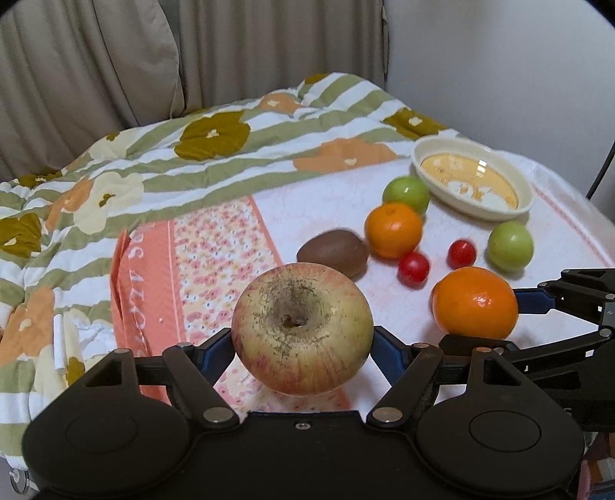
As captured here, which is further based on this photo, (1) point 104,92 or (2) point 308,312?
(1) point 104,92

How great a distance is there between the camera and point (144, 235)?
0.319 meters

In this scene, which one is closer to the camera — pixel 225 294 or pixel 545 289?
pixel 545 289

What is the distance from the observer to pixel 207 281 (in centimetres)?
27.5

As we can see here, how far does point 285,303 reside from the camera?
0.420 feet

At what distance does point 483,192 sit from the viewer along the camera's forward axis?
0.344m

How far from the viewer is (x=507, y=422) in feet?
0.155

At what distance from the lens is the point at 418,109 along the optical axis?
1158mm

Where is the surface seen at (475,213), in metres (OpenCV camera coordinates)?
(0.209, -0.065, 0.296)

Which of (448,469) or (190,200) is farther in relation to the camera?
(190,200)

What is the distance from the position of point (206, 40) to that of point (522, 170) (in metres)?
1.235

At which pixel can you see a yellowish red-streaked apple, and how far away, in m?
(302, 328), 0.123 m

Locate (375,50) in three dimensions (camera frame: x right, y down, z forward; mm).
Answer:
(370, -1094, 1114)

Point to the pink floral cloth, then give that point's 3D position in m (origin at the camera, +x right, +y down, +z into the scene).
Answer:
(215, 253), at (-0.093, -0.014, 0.299)

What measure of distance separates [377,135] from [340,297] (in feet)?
2.614

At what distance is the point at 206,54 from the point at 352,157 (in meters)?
0.848

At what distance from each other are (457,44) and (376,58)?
0.501 meters

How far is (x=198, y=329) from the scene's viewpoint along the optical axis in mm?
241

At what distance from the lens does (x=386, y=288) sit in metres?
0.260
